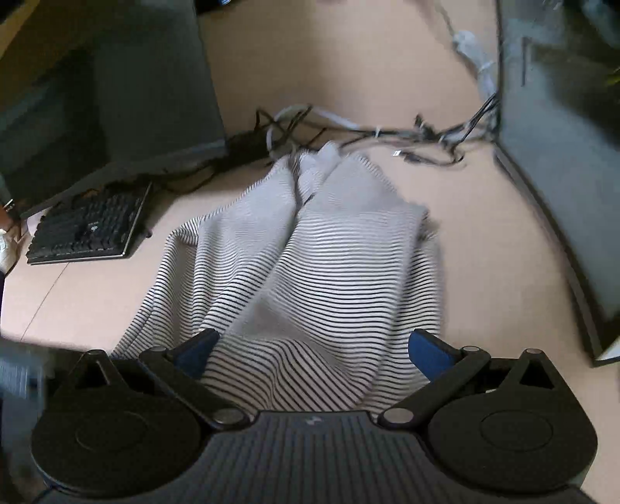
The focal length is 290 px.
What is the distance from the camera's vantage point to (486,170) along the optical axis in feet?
1.18

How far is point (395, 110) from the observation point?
0.43m

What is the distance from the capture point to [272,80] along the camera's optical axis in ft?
1.38

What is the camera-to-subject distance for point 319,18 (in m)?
0.33

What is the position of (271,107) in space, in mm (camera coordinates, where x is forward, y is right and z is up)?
(459, -79, 285)

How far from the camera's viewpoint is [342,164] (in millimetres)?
333

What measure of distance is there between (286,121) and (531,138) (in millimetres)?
346

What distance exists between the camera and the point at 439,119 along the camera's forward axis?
1.380ft

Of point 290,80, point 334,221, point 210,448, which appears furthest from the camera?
point 290,80

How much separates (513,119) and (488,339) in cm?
30.0

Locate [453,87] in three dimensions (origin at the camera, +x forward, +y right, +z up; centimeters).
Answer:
(37.1, 22.7, 29.7)

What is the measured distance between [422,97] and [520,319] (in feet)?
1.26

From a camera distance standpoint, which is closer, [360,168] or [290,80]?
[360,168]

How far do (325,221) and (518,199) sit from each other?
26.2 cm

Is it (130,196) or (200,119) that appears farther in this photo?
(130,196)

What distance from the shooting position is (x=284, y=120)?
1.323 ft

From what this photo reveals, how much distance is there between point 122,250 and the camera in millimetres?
348

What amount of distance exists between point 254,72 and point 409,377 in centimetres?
50.3

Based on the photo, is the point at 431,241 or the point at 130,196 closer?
the point at 431,241

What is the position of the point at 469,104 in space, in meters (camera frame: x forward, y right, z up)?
(0.383, 0.259, 0.275)

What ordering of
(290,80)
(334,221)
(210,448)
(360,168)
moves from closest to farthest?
1. (210,448)
2. (334,221)
3. (360,168)
4. (290,80)

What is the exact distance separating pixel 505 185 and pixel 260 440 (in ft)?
1.36

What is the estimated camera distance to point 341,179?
0.32 meters
